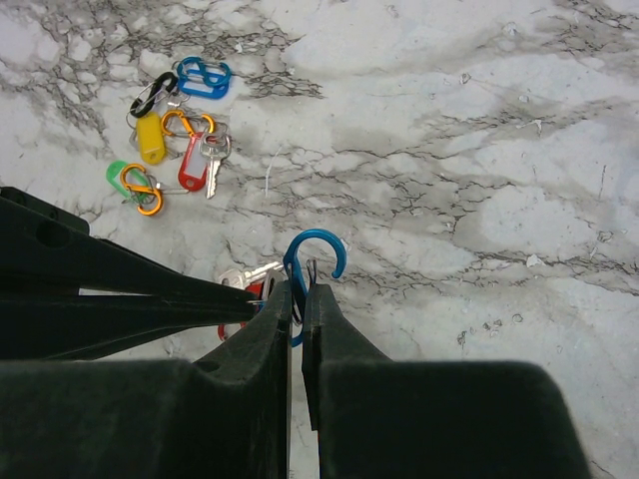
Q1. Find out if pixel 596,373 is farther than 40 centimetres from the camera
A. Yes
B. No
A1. B.

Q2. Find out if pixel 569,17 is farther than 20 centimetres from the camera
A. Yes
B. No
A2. A.

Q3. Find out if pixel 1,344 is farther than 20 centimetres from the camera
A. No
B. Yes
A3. A.

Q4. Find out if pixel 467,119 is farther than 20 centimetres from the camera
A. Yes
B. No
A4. A.

